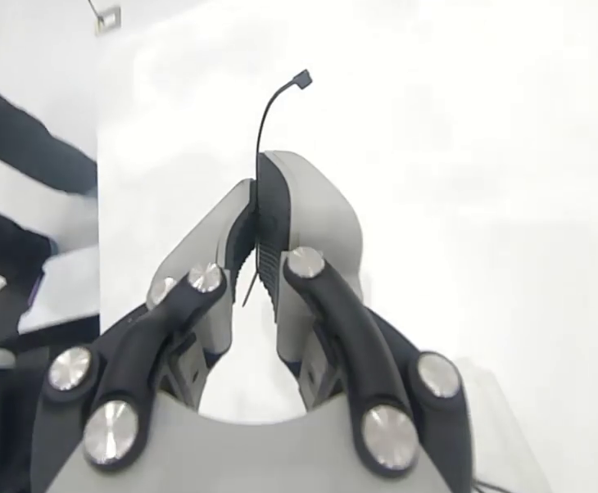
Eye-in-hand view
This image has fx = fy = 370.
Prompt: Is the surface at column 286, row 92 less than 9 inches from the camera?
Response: No

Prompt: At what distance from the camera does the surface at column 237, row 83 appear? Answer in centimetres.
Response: That's 34.9 centimetres.

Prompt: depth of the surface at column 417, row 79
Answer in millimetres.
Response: It's about 318 millimetres away.

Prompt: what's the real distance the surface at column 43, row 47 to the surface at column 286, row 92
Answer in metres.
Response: It comes to 1.551 metres.

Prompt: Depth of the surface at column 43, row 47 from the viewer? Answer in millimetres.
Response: 1264 millimetres from the camera.

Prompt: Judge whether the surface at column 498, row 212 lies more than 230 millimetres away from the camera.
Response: Yes

